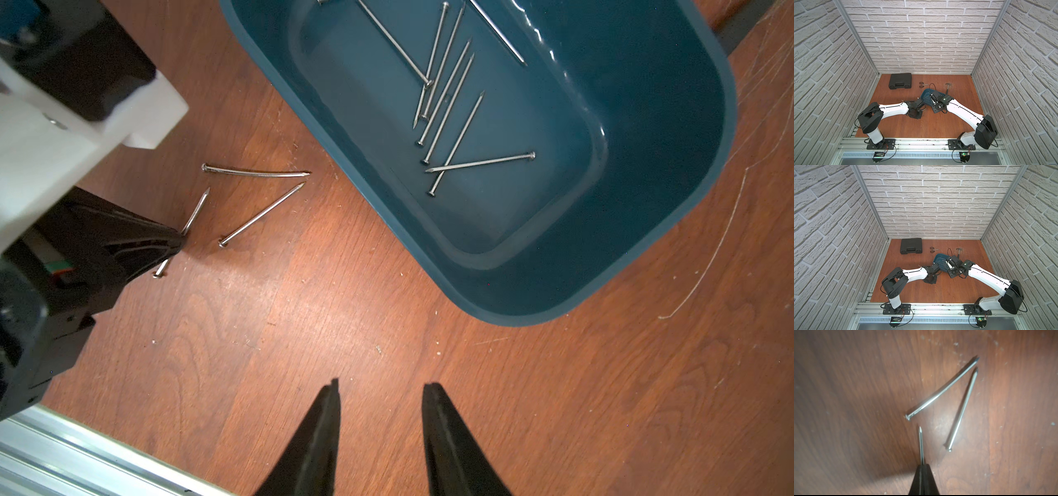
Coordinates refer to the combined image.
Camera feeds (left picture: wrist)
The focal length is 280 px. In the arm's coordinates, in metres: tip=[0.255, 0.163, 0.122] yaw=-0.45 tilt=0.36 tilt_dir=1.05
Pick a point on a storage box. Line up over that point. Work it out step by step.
Storage box: pixel (579, 239)
Spot straight below the gripper: (385, 302)
Offset right in the image ≈ 0.114 m
Offset up in the image ≈ 0.046 m
Image right, in the arm's axes = (cos(yaw), sin(yaw)) = (cos(-0.45), sin(-0.45)) = (0.900, -0.435)
Image up, in the arm's axes = (-sin(yaw), cos(yaw)) = (0.435, 0.900)
Move = offset right × image right + offset up × image up = 0.114 × (0.900, -0.435) + 0.046 × (0.435, 0.900) = (0.123, -0.008) m
New position = tip + move = (0.255, 0.163) + (0.123, -0.008) = (0.378, 0.155) m
Length of the move = √(0.123² + (-0.008)²) = 0.123 m
Lined up before moving (within 0.02 m)? 0.123 ≥ 0.02, so no
